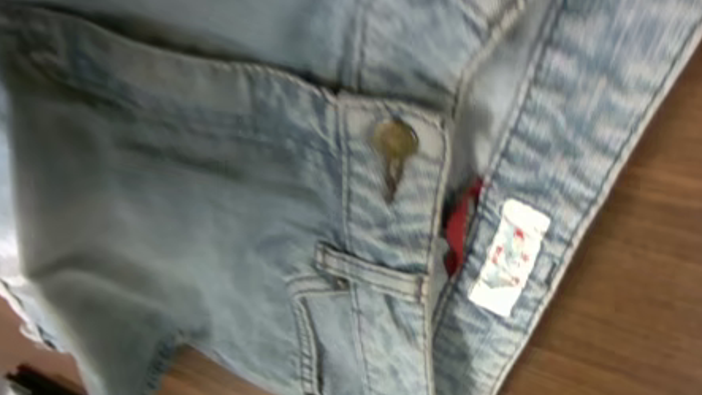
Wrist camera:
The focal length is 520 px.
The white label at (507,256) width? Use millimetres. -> 19
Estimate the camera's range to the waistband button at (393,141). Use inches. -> 7.4
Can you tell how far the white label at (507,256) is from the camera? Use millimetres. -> 201
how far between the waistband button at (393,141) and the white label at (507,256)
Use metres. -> 0.062
